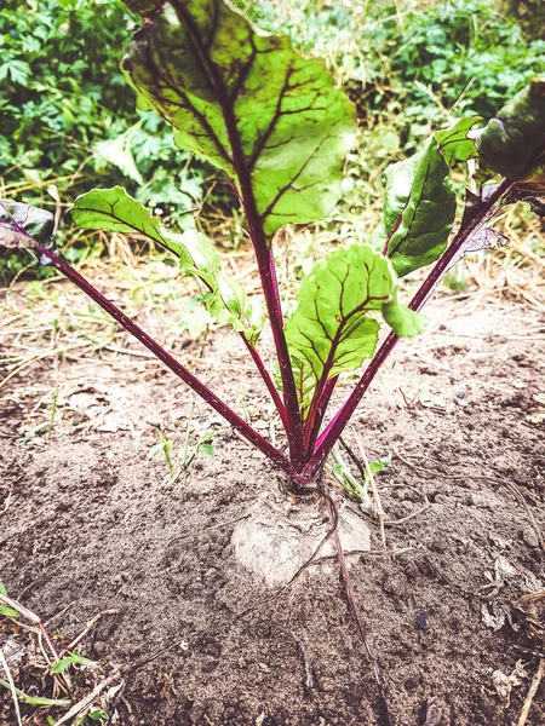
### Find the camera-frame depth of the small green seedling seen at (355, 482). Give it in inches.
14.5

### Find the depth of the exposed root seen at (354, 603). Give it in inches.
12.4

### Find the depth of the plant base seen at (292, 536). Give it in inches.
13.2

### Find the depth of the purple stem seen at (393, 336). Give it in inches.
11.8

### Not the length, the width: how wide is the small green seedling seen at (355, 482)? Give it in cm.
2.6

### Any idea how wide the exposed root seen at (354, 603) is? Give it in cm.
0.4

